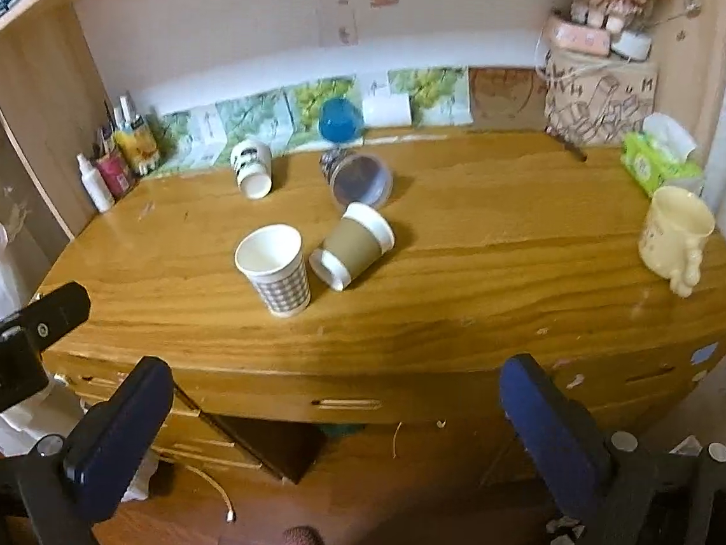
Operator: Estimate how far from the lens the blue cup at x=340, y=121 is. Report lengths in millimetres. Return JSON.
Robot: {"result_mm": 682}
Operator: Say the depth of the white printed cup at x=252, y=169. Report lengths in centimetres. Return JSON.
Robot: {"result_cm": 59.5}
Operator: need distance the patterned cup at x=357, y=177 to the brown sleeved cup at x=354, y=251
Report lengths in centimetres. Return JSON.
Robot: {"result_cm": 15.4}
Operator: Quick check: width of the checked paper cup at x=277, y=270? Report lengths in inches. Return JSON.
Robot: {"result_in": 2.5}
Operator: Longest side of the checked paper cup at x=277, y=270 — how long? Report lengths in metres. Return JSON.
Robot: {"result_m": 0.100}
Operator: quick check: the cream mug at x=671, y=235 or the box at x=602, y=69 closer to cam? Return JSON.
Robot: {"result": "cream mug"}
